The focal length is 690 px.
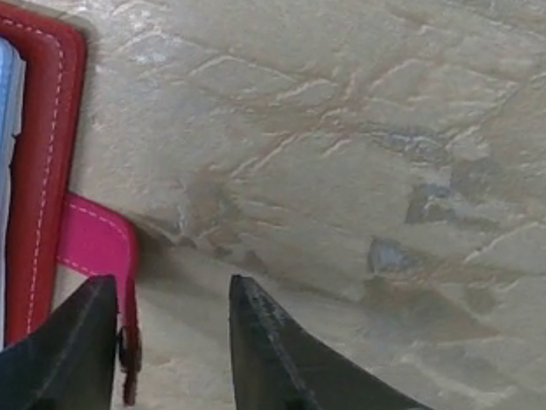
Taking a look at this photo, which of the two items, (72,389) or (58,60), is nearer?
(72,389)

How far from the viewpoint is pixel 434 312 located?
157mm

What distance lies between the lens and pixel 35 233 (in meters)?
0.162

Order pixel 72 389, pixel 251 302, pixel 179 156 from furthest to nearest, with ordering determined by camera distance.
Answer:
pixel 179 156 > pixel 251 302 > pixel 72 389

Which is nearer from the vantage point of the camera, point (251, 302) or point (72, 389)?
point (72, 389)

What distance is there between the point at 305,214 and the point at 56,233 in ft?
0.200

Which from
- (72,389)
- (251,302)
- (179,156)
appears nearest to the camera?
(72,389)

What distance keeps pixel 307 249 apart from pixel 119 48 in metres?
0.060

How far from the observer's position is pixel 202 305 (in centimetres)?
17.0

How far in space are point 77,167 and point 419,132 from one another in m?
0.077

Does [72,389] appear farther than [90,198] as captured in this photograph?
No

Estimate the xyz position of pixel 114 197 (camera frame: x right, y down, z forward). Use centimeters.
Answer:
(-3.8, -0.2, 16.1)

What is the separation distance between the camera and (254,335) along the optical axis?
0.108 m

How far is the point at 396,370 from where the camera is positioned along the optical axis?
0.166 meters

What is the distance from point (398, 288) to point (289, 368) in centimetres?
6.7

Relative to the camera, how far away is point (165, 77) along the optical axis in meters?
0.145

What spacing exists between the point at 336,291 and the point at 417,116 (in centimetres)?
4.5

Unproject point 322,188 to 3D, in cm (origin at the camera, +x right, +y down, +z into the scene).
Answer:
(1.0, -0.3, 14.9)

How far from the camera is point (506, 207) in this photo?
0.469 feet

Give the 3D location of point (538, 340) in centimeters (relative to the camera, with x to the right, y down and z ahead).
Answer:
(5.6, 2.9, 15.5)

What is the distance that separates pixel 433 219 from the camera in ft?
0.483

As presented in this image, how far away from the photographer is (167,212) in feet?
0.525
